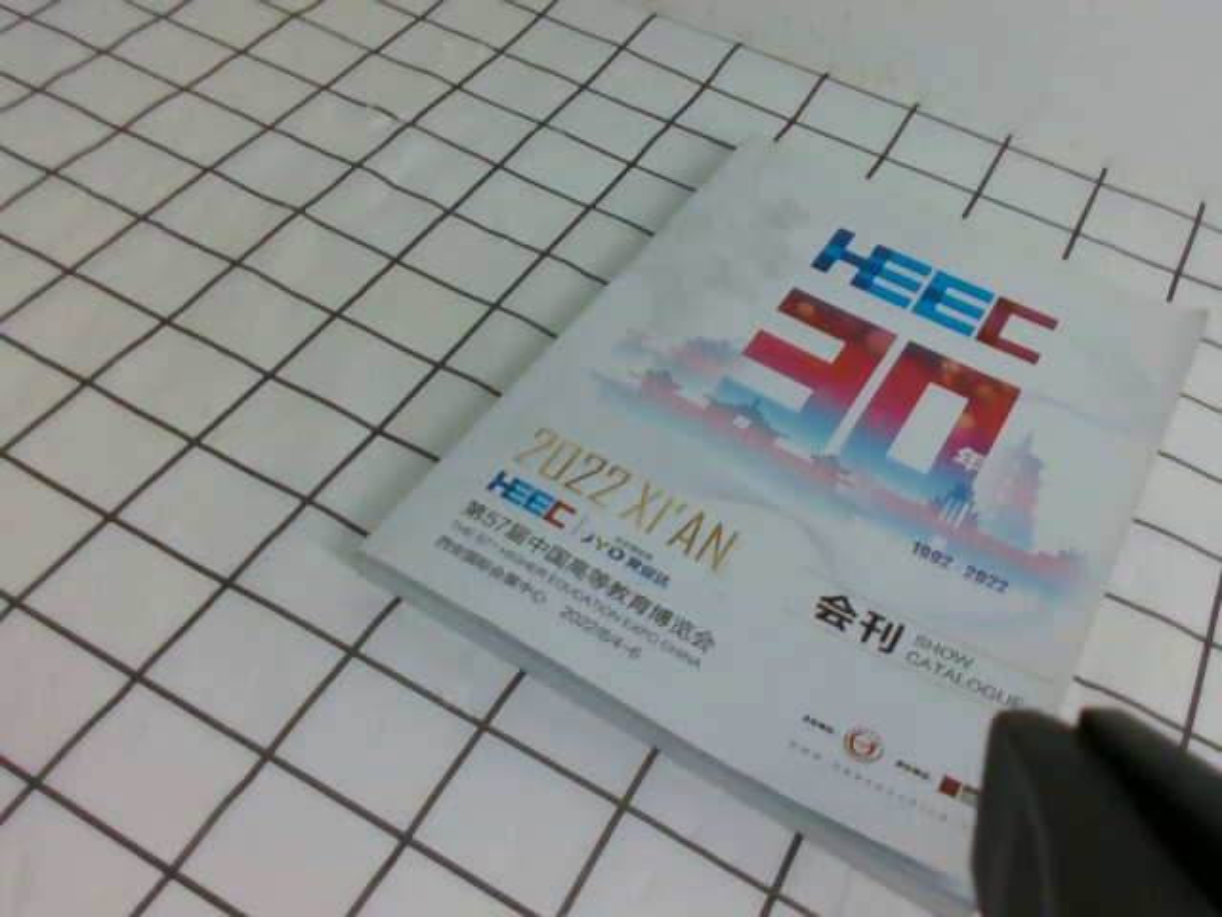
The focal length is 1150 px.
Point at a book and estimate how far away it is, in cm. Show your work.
Position in the image: (802, 440)
Edges: (522, 378), (1091, 624)
Size in pixels = √((1091 − 522)² + (624 − 378)²) = 620 px
Actual size ≈ 21.7 cm
Distance from the camera = focal length × actual size / size in pixels = 1150 × 21.7 / 620 = 40.2 cm
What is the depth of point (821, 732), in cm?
35.5
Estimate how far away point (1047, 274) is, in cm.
50.4
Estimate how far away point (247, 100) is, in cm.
54.2
